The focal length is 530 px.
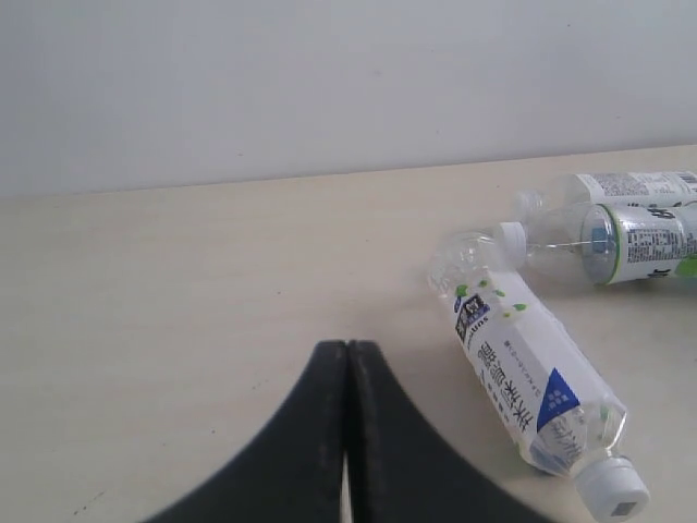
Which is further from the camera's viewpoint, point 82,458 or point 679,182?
point 679,182

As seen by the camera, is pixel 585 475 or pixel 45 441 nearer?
pixel 585 475

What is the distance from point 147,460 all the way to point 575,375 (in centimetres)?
25.9

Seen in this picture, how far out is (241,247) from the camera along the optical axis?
0.541m

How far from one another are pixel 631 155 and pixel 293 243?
19.04 inches

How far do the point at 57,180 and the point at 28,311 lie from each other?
23.1cm

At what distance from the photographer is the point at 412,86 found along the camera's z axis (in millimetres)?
649

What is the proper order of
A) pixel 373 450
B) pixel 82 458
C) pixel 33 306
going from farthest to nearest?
pixel 33 306 > pixel 82 458 > pixel 373 450

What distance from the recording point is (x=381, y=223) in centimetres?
57.5

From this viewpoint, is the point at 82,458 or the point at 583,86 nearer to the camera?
the point at 82,458

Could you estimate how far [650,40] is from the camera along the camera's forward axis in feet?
2.199

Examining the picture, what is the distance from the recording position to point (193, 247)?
1.781ft

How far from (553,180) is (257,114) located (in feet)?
1.195

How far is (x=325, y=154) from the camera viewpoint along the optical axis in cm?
67.7

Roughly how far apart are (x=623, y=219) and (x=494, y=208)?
0.170 metres

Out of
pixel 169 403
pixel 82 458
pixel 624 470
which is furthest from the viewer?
pixel 169 403

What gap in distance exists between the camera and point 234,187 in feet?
2.187

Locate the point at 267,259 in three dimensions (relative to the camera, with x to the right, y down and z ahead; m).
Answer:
(-0.077, 0.022, 0.519)

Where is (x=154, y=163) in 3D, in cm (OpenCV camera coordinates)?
(-23.1, -8.8, 64.6)

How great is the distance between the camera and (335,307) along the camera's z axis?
0.454m

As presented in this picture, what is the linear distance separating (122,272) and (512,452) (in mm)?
372

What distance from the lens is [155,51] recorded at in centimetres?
58.0

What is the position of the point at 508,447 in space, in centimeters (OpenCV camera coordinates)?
(9.9, 12.9, 33.2)
